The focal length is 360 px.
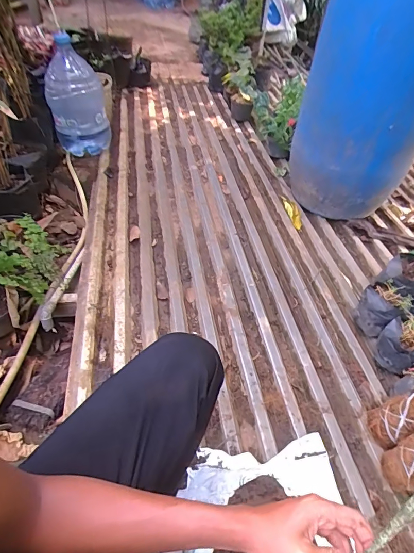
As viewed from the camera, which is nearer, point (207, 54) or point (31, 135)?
point (31, 135)

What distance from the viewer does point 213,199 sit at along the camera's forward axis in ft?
5.00

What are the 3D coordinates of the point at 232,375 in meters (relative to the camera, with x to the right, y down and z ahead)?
(0.067, 0.259, 0.936)

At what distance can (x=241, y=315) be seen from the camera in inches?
43.19

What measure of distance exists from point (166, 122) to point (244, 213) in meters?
0.85

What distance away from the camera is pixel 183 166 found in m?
1.66

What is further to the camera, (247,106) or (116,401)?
(247,106)

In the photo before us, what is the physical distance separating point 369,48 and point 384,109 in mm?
199

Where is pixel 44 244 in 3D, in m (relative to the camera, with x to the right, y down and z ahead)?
(-0.497, -0.098, 1.089)

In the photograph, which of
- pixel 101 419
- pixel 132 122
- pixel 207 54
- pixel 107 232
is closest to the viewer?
pixel 101 419

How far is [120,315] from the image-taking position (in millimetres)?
1026

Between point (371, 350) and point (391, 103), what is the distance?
30.48 inches

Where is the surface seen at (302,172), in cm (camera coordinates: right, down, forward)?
(38.6, -42.2, 144.3)

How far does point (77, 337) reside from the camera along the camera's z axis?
956 mm

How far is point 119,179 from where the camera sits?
151.9 cm

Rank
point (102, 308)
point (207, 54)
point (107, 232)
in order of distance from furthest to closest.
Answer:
1. point (207, 54)
2. point (107, 232)
3. point (102, 308)

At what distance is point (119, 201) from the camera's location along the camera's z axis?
1425mm

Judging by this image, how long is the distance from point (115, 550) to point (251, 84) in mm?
2247

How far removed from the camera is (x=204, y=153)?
1802 millimetres

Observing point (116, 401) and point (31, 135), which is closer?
point (116, 401)

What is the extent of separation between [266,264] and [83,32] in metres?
1.81

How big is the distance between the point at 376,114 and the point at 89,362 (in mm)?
1115

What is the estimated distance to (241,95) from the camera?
2069mm
